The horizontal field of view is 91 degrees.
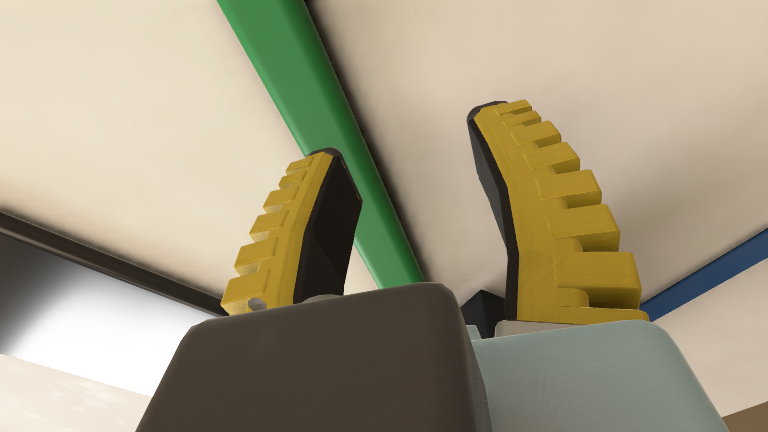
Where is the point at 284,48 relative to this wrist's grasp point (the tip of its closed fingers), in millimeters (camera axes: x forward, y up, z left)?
(19, 53, 52)

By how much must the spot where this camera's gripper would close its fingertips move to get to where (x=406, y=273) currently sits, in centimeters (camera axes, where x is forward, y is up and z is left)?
(11.0, -5.6, -0.5)

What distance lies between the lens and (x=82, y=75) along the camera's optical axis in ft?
0.62

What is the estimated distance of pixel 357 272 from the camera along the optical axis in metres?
0.28

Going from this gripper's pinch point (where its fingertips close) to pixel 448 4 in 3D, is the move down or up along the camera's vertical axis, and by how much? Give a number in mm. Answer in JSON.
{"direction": "up", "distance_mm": 73}

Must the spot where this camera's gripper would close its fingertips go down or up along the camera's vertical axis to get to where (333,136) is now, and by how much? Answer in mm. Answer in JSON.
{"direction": "up", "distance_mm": 21}

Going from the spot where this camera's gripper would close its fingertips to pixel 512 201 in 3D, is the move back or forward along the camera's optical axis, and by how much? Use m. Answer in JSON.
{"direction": "back", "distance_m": 0.051}

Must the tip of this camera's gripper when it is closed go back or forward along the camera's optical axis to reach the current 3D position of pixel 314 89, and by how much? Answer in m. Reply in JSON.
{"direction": "forward", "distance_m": 0.030}

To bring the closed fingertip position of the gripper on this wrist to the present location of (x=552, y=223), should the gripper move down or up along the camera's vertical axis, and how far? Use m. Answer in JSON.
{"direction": "down", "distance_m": 0.020}

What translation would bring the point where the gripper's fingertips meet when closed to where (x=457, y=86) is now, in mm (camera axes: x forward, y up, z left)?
(45, 45, -26)

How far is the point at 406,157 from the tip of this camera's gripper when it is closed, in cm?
7.4

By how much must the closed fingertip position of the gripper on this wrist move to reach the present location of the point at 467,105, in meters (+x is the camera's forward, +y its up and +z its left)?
(0.051, 0.038, -0.033)

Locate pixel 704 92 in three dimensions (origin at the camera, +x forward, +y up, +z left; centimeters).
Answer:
(18.3, 6.0, -15.5)

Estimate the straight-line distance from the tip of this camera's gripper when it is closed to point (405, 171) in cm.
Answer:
7.9

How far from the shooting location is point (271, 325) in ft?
0.13

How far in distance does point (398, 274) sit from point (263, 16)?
165 millimetres

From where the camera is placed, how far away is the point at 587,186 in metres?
0.08

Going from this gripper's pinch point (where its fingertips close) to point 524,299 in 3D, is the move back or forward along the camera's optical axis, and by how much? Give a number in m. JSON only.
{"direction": "back", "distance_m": 0.072}
